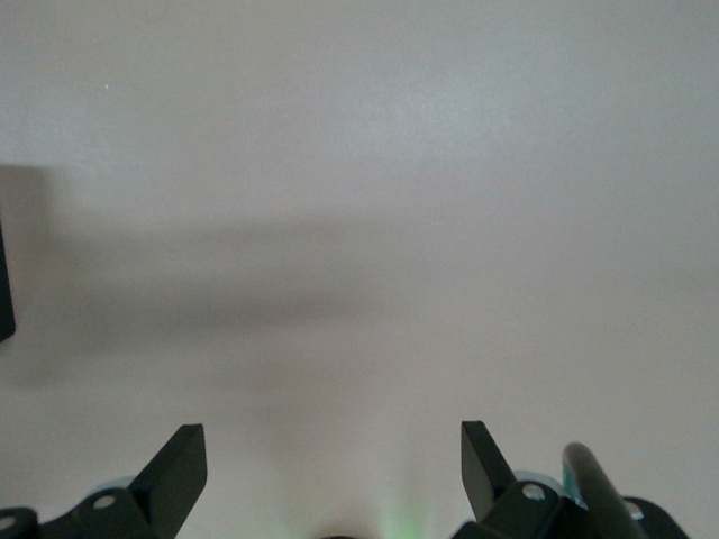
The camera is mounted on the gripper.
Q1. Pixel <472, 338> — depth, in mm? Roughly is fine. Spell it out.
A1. five hundred ninety-one millimetres

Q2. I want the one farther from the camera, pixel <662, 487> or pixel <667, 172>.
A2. pixel <662, 487>

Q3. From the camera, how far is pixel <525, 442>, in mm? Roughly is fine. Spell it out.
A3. six hundred thirty-one millimetres

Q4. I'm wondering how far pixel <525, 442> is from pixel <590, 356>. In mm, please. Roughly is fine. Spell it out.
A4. one hundred fifty-eight millimetres

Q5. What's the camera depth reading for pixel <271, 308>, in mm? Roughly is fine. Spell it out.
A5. five hundred eighty-three millimetres

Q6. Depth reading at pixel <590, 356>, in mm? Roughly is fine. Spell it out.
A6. five hundred ninety-five millimetres

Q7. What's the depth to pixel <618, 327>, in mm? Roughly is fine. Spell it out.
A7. five hundred eighty-three millimetres

